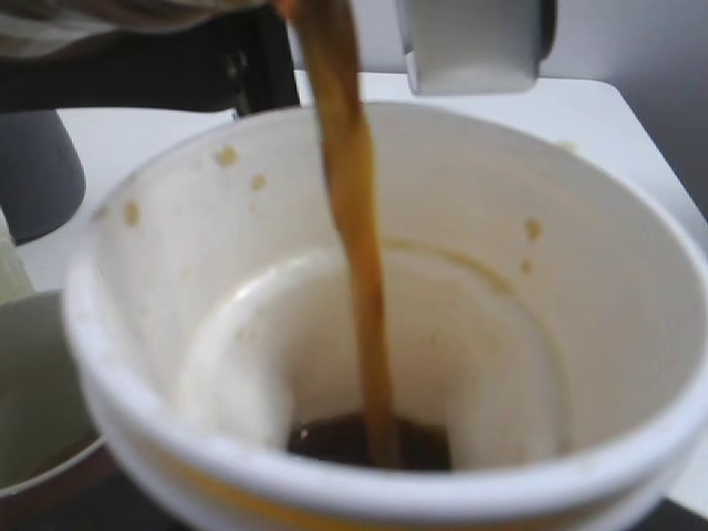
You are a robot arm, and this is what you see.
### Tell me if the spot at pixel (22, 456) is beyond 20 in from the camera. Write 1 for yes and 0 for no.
0

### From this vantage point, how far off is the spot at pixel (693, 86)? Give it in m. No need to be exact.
Its depth is about 0.57 m.

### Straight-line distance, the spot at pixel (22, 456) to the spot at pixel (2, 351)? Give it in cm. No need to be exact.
About 4 cm, straight-line.

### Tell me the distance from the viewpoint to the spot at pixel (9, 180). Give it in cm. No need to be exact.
About 33 cm from the camera.

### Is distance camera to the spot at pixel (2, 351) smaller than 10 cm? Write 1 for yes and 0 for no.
0

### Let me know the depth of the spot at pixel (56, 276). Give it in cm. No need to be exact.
Looks like 33 cm.

